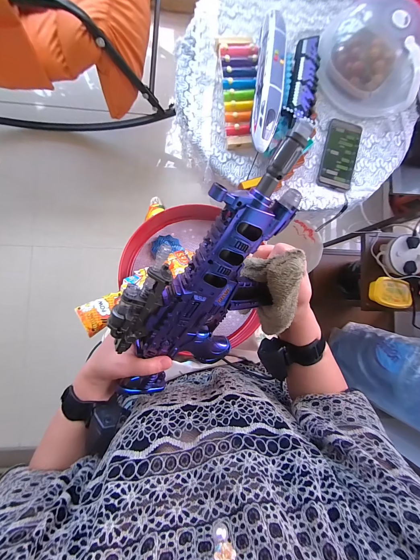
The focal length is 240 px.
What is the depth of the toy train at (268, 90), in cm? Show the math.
Opposite edges: (278, 10), (262, 153)
Actual size across the line of sight: about 27.8 cm
Size in pixels = sqrt((278 - 262)^2 + (153 - 10)^2) = 144 px
Depth = focal length * actual size / size in pixels = 240 * 27.8 / 144 = 46.3 cm
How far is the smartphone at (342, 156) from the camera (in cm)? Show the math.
Opposite edges: (347, 121), (331, 189)
Actual size across the line of sight: about 14.9 cm
Size in pixels = sqrt((347 - 331)^2 + (189 - 121)^2) = 70 px
Depth = focal length * actual size / size in pixels = 240 * 14.9 / 70 = 51.1 cm
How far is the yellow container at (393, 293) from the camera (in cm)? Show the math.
Opposite edges: (368, 294), (411, 294)
Actual size across the line of sight: about 12.1 cm
Size in pixels = 411 - 368 = 43 px
Depth = focal length * actual size / size in pixels = 240 * 12.1 / 43 = 67.5 cm
